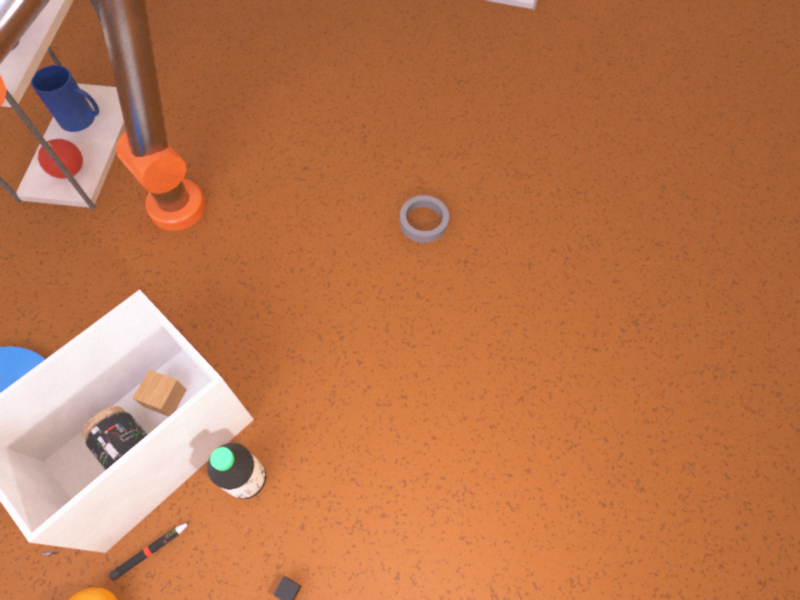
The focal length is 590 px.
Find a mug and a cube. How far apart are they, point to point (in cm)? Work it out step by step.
Mug: at (64, 99), depth ≈ 120.9 cm
Cube: at (159, 393), depth ≈ 98.6 cm
Offset in the image plane ≈ 63.8 cm
Depth offset = 120.9 - 98.6 = 22.3 cm
Total distance = √(offset in the image plane² + depth offset²) = √(63.8² + 22.3²) = 67.6 cm
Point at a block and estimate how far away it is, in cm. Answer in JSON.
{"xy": [287, 589], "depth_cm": 88.4}
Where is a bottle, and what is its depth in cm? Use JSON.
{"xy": [236, 471], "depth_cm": 85.5}
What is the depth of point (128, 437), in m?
0.932
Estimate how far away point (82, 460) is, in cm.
98.7
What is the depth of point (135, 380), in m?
1.030
